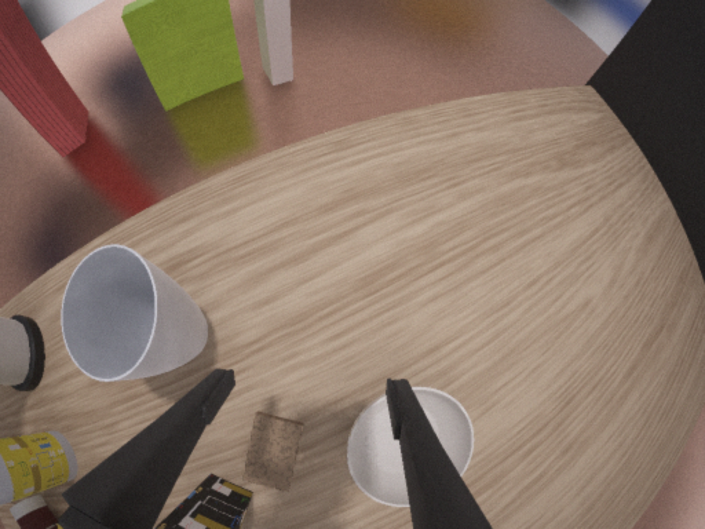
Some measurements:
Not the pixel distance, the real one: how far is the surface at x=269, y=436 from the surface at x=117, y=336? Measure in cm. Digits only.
14.2

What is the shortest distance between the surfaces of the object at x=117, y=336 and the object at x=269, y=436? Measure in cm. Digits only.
6.6

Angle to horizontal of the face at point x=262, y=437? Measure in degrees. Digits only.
0

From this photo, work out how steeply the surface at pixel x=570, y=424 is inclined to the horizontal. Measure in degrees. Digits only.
0

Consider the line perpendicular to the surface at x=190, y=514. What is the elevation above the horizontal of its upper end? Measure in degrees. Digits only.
0

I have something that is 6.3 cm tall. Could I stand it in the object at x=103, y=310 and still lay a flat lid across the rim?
yep

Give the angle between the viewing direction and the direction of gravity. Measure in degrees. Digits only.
18

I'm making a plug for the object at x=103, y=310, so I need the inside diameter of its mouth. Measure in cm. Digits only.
7.6

